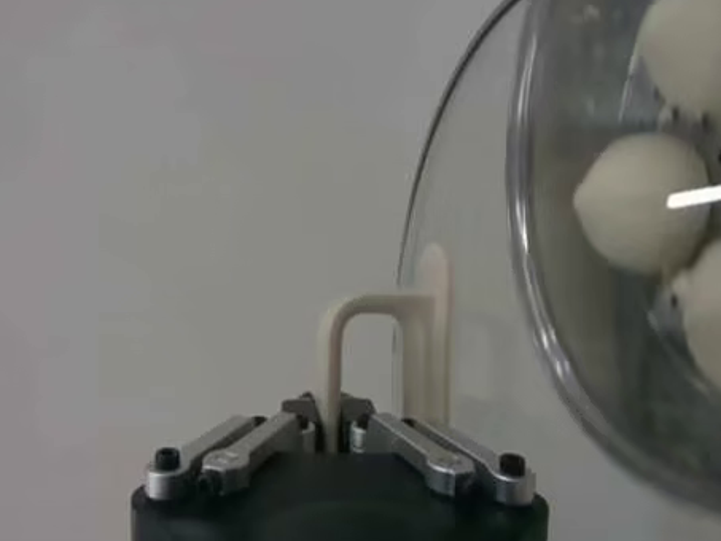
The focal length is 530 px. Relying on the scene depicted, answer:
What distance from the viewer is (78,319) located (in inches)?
19.32

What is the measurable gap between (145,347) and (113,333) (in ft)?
0.115

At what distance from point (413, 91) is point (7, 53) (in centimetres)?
42.3

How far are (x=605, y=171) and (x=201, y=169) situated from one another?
36.0 cm

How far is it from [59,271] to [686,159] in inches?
20.43

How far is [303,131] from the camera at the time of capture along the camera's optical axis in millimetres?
523

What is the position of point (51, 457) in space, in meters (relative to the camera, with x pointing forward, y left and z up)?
(0.475, 0.299, -0.181)

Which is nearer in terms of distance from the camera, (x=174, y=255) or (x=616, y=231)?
(x=616, y=231)

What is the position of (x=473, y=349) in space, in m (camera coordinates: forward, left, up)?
(0.524, -0.108, -0.077)

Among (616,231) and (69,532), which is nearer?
(616,231)

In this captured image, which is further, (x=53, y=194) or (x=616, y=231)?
(x=53, y=194)

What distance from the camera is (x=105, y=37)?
513 millimetres

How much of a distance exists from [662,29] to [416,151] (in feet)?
0.834

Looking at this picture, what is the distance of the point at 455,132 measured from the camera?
553mm

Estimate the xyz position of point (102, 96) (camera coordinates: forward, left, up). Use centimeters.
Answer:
(51.0, 26.4, 17.8)

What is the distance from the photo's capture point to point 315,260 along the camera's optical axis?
1.684ft

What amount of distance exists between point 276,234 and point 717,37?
1.176ft

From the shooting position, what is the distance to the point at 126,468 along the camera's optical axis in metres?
0.480

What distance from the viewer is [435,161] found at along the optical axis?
0.562 metres

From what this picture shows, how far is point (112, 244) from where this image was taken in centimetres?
50.1

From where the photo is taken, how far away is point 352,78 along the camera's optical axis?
53.1 centimetres
